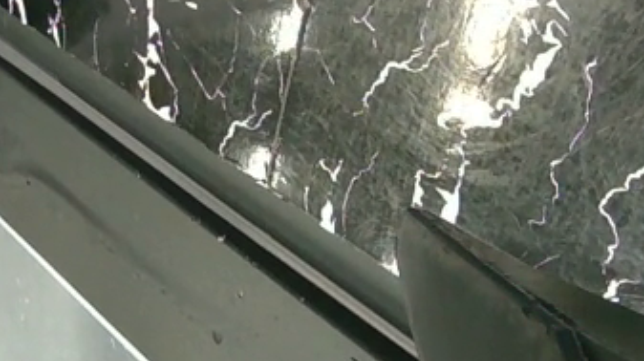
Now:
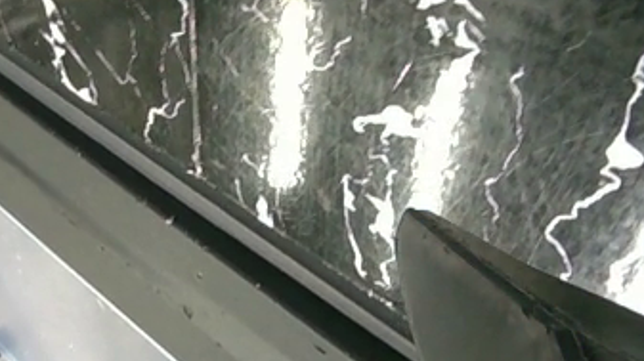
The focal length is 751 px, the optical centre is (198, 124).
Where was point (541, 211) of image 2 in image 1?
[598, 186]
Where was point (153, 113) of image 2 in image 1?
[235, 126]
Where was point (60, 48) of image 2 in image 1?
[151, 68]
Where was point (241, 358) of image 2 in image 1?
out of view
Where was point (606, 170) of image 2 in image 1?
out of view
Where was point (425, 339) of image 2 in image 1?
on the gripper
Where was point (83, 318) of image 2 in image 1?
out of view
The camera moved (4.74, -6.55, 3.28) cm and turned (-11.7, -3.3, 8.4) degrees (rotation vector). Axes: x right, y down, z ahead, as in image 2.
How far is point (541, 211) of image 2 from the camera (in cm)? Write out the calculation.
Same point in image 1: (598, 186)
Lens distortion: small
Corrected for the turn = (598, 186) rotated by (11.7, 3.3, -8.4) degrees = (654, -33)
Disparity in y = -33 - 211 = -244 px
Pixels from centre = -33 - 124 = -157 px
Depth = (focal length * move down - pixels from centre * move ahead) / disparity = (751 * (-6.55) - (-157) * 3.28) / (-244) = (-4919.05 - (-514.96)) / (-244) = -4404.09 / (-244) = 18.0 cm
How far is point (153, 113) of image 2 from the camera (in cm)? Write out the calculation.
Same point in image 1: (235, 126)
Lens distortion: small
Corrected for the turn = (235, 126) rotated by (11.7, 3.3, -8.4) degrees = (268, -38)
Disparity in y = -38 - 113 = -151 px
Pixels from centre = -38 - 124 = -162 px
Depth = (focal length * move down - pixels from centre * move ahead) / disparity = (751 * (-6.55) - (-162) * 3.28) / (-151) = (-4919.05 - (-531.36)) / (-151) = -4387.69 / (-151) = 29.1 cm
